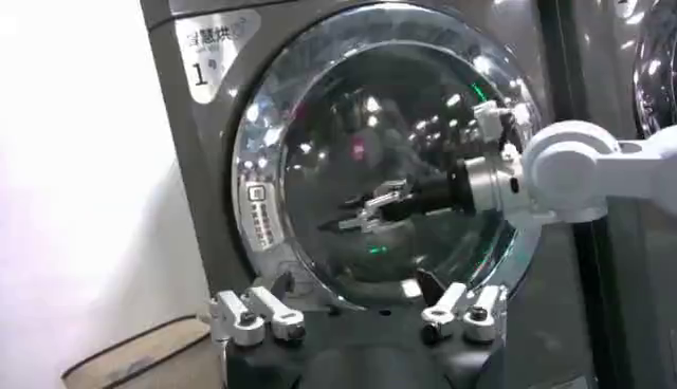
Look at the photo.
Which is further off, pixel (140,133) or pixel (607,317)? pixel (140,133)
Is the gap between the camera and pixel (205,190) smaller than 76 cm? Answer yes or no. Yes.
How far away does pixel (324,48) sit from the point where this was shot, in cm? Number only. 51
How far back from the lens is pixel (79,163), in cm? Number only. 120
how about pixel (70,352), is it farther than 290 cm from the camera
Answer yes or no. No.
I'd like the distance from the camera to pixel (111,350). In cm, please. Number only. 110
